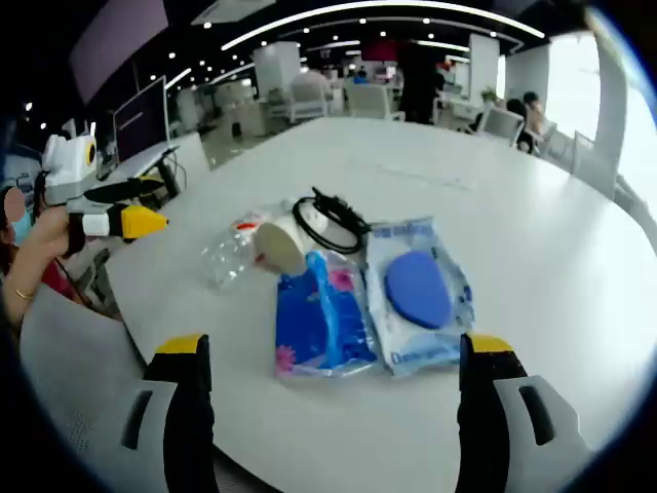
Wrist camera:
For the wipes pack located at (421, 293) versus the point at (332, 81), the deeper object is the point at (332, 81).
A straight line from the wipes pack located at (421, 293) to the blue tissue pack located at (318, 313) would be 0.114 meters long.
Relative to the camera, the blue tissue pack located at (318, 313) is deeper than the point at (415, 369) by 0.046 meters.
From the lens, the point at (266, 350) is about 0.201 meters away.
